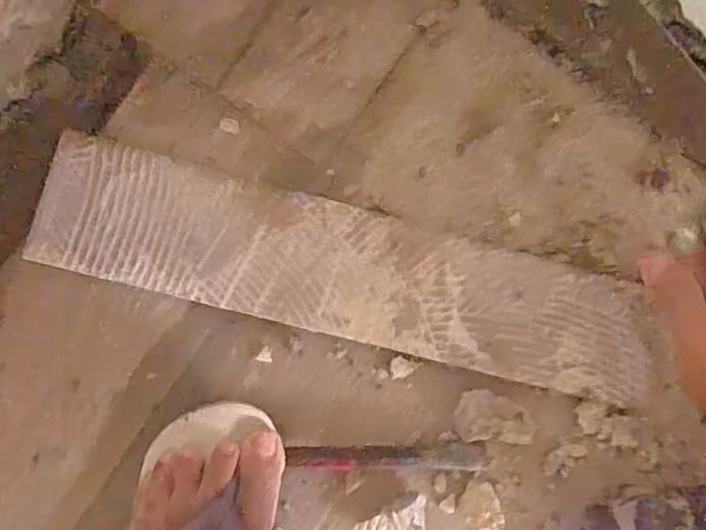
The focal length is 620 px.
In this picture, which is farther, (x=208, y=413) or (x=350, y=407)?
(x=350, y=407)

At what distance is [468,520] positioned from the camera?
0.471 m

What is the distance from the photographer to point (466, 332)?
0.456m

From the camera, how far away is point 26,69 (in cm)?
43.2

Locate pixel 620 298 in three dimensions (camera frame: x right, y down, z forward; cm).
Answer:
(20.5, 2.5, 47.4)

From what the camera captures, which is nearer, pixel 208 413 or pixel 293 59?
pixel 208 413

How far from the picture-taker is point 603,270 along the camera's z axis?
0.480 m

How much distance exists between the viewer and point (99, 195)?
43.9 centimetres

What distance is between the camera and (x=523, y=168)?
0.483 m

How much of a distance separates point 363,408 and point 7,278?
0.904 feet

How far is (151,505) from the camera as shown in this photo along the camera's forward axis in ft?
1.370

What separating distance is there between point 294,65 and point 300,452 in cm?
29.0

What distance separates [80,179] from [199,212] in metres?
0.085

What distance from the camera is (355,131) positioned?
1.529ft

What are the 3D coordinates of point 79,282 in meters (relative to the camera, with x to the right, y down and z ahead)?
(-0.199, 0.012, 0.449)

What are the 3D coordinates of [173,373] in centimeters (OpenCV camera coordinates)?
(-13.3, 8.0, 45.8)

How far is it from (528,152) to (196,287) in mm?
272

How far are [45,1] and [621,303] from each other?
1.520 feet

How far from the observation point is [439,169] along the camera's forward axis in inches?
18.63

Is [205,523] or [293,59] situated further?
[293,59]

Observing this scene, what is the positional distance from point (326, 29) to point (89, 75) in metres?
0.177
